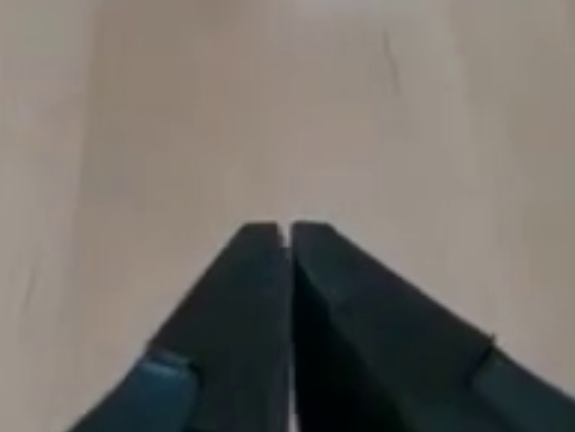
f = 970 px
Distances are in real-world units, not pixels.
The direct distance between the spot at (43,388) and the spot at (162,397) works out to 22.4 centimetres.
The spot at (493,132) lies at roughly 35.2 centimetres from the camera.
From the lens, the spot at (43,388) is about 28.0 centimetres away.
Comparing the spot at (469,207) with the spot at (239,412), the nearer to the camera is the spot at (239,412).
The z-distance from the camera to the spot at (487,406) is 6.8 centimetres.
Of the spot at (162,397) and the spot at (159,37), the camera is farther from the spot at (159,37).
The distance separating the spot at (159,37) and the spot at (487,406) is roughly 31.9 centimetres.
